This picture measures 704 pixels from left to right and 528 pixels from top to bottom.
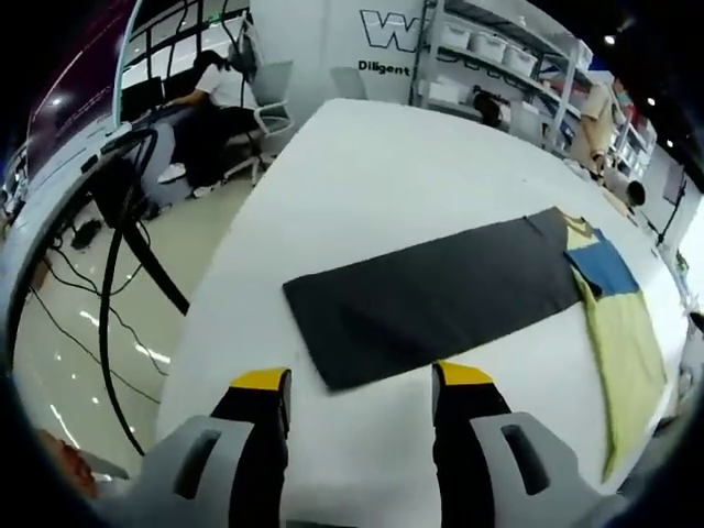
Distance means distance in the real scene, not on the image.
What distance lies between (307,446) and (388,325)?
0.097m

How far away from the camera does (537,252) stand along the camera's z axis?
0.188m

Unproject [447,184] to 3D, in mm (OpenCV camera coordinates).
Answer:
(118, -105, 278)

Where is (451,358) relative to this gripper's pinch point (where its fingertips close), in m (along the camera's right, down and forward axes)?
(0.063, 0.010, 0.009)

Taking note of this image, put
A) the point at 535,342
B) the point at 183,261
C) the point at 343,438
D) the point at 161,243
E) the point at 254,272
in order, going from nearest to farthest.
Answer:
the point at 343,438
the point at 535,342
the point at 254,272
the point at 183,261
the point at 161,243

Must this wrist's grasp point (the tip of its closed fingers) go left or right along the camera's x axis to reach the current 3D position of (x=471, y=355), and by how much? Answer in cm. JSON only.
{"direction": "right", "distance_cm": 7.8}

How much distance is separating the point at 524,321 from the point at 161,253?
1.479 ft

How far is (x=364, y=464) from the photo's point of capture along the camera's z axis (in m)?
0.093

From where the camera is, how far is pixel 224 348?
15.3cm

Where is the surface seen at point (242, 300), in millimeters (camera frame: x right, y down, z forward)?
(-100, 32, 184)

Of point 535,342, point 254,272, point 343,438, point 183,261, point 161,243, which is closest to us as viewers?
point 343,438

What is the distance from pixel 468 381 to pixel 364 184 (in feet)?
0.813

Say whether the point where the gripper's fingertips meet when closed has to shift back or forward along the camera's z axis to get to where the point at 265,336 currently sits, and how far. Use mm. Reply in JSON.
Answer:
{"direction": "forward", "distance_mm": 35}

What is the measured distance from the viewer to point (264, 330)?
0.536 feet

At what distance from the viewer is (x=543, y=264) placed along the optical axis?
0.175 metres

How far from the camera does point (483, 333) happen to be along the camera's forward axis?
141 millimetres

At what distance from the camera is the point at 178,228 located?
0.310 metres

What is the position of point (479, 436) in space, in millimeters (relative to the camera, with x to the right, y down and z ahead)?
(35, 49, 46)

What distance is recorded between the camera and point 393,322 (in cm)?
15.6

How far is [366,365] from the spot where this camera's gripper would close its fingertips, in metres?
0.020

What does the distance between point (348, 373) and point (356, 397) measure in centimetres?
1.7

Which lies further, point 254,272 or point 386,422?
point 254,272

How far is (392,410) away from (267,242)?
188 millimetres

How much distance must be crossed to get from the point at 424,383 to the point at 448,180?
0.845 feet

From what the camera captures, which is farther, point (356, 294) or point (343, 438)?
point (356, 294)

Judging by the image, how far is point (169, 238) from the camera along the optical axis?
29.2cm

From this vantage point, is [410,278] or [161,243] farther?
[161,243]
